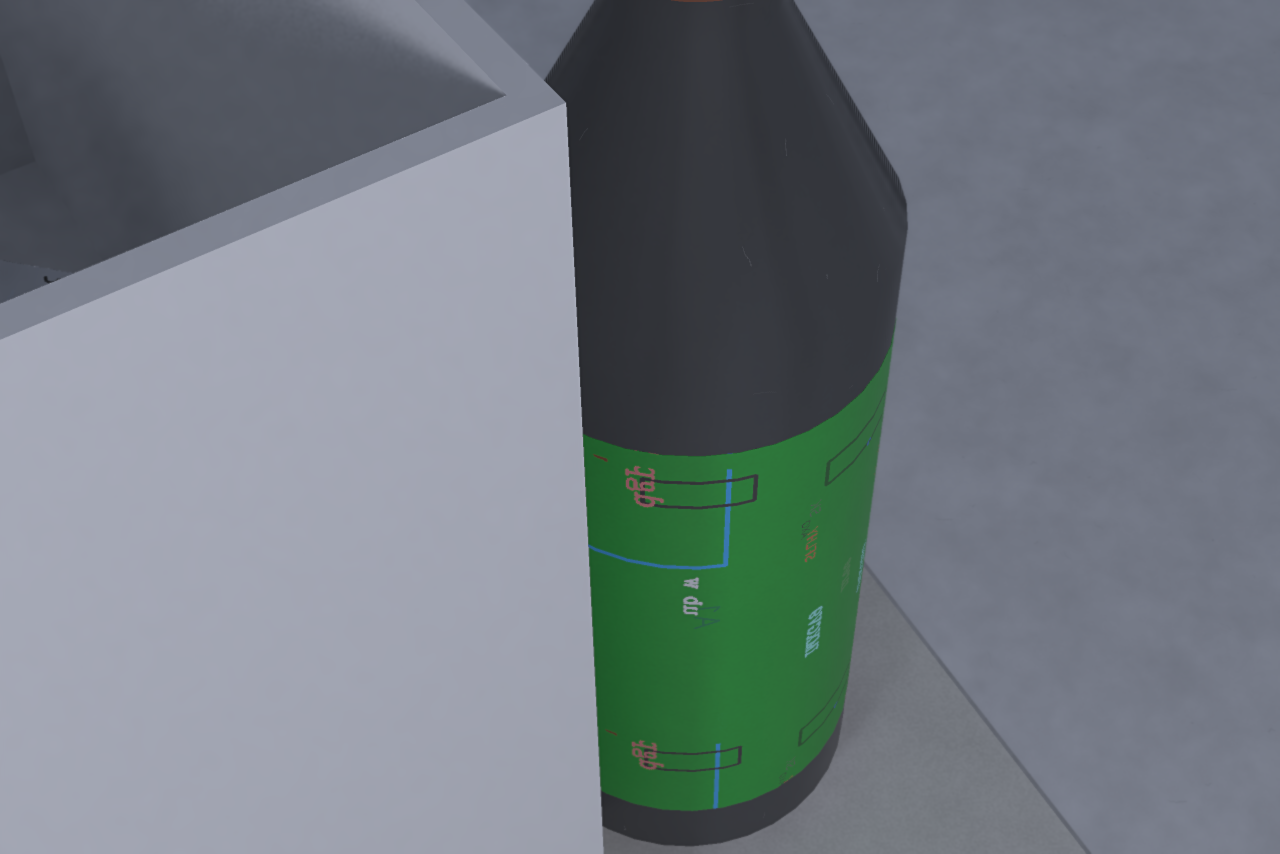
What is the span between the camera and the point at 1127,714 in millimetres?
1331

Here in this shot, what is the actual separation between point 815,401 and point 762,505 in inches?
0.90

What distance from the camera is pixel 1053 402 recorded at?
60.14 inches

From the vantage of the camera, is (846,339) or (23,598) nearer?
(23,598)

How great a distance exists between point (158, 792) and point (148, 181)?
19.1cm

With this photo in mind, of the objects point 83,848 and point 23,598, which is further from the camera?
point 83,848

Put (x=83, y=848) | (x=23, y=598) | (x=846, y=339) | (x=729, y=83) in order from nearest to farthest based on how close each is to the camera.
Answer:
(x=23, y=598) → (x=83, y=848) → (x=729, y=83) → (x=846, y=339)

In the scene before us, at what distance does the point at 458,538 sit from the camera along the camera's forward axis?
247mm

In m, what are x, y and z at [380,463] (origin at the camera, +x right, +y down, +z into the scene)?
(-0.032, 0.004, 0.228)

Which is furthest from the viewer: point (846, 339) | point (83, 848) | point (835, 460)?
point (835, 460)

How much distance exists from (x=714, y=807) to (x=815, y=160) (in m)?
0.16

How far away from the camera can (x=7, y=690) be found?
8.51 inches

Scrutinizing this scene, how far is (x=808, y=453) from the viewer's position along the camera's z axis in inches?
11.92

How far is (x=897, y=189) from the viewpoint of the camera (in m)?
0.30

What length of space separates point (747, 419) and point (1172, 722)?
111.7 cm

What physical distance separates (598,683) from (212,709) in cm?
12.1

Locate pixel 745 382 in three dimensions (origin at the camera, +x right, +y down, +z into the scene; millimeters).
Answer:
(16, -7, 283)

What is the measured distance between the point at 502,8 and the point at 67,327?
1.75 meters

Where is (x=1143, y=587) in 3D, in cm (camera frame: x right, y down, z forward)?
(37.9, 12.1, 140.4)

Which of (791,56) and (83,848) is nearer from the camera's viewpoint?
(83,848)

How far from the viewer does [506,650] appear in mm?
272

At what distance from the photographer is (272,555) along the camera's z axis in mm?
227

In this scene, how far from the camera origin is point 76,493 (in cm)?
20.2
